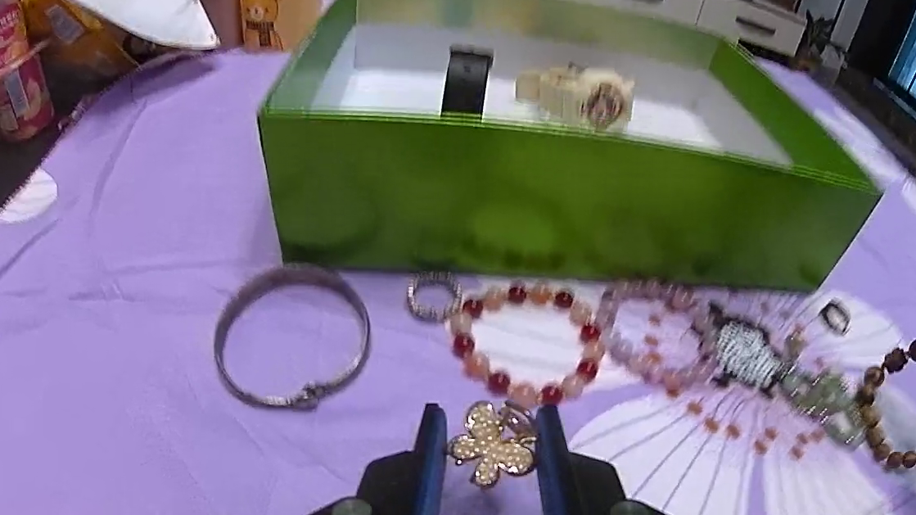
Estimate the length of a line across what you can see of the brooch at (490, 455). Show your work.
Physical size ≈ 2.1 cm
Edges: (488, 487), (494, 406)
Apparent size = √((494 - 488)² + (487 - 406)²) = 81 px
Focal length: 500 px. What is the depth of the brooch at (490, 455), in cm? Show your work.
Depth = focal length × physical size / apparent size = 500 × 2.1 / 81 = 13.0 cm
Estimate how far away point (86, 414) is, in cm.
13.8
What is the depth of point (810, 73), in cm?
205.8
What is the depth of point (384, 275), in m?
0.206
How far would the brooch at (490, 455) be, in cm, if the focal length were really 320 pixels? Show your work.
Depth = focal length × physical size / apparent size = 320 × 2.1 / 81 = 8.3 cm
